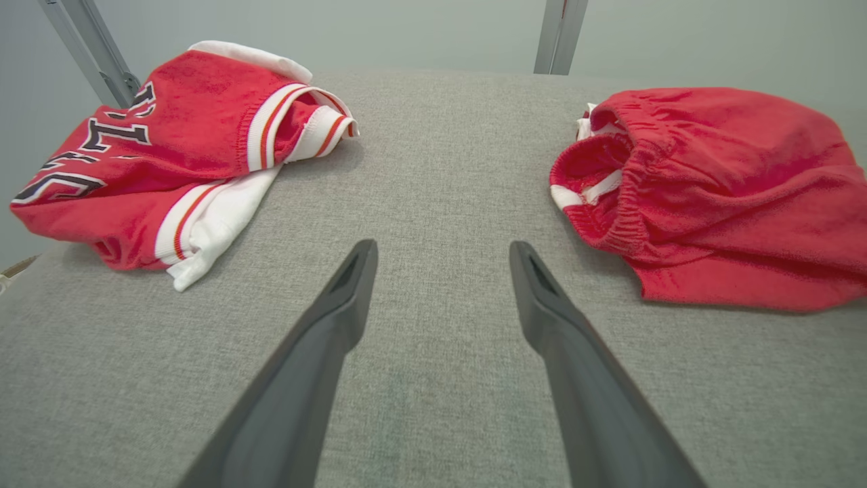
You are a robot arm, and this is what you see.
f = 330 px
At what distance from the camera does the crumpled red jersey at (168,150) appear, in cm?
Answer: ~20.2 cm
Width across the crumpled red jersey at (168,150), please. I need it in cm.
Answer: ~16.6 cm
